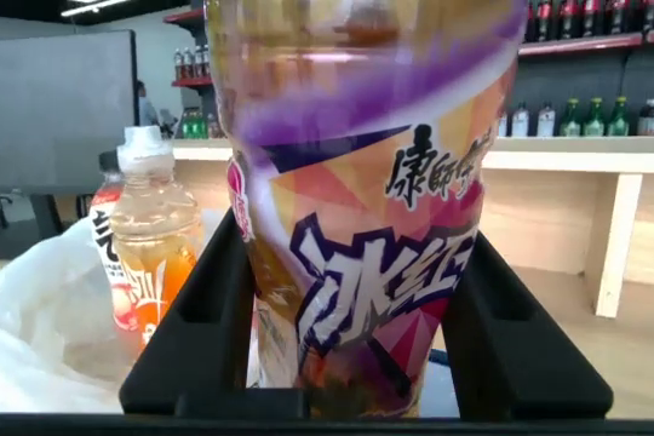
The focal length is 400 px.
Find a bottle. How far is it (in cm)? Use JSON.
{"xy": [154, 218], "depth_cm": 28.5}
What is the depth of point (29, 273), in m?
0.384
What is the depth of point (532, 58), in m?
1.666
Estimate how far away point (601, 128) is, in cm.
154.6
